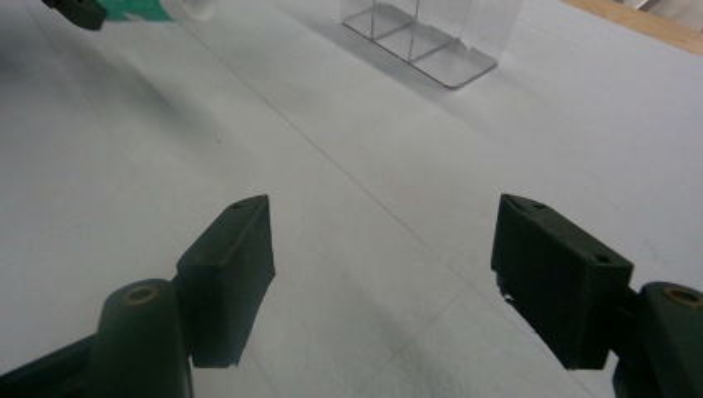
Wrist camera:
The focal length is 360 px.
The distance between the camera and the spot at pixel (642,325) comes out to 0.06 m.
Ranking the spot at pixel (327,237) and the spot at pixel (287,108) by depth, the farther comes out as the spot at pixel (287,108).
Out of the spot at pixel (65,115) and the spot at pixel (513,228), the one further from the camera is the spot at pixel (65,115).
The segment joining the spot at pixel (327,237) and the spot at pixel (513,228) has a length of 0.11 m.
